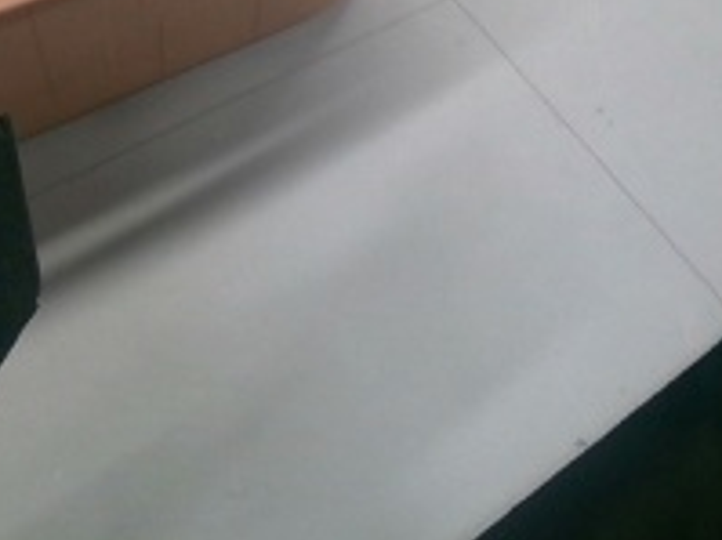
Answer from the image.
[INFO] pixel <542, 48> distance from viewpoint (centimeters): 20.3
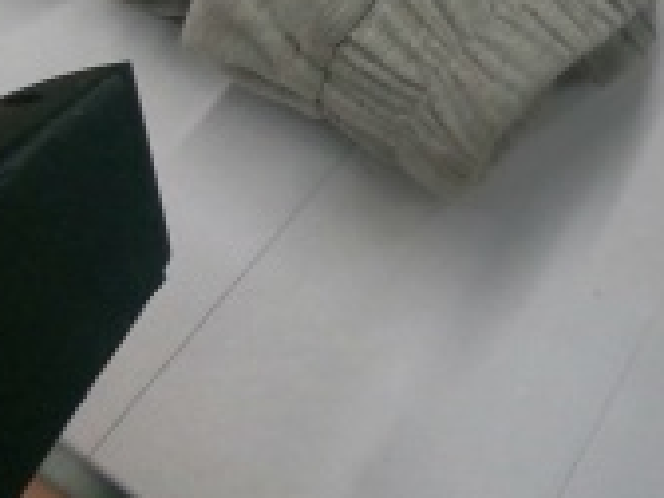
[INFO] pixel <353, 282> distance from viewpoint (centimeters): 22.1
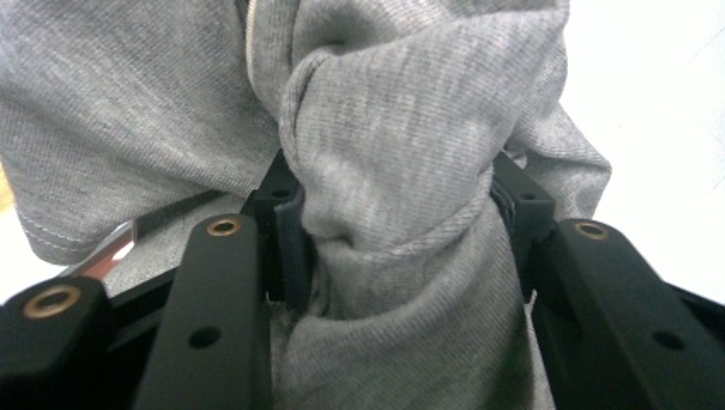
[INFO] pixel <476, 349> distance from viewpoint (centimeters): 7.8
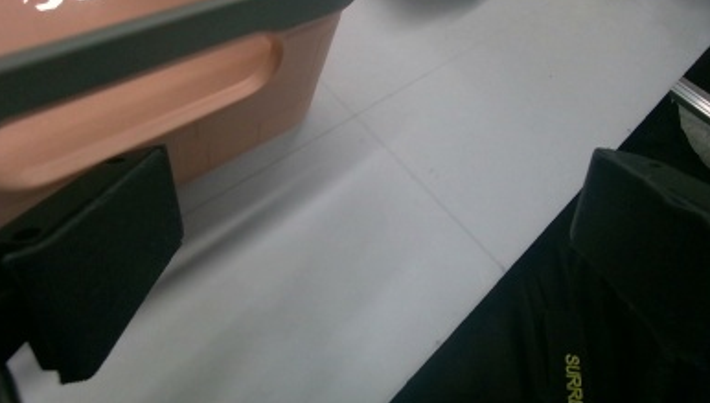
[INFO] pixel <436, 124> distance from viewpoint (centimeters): 22.2
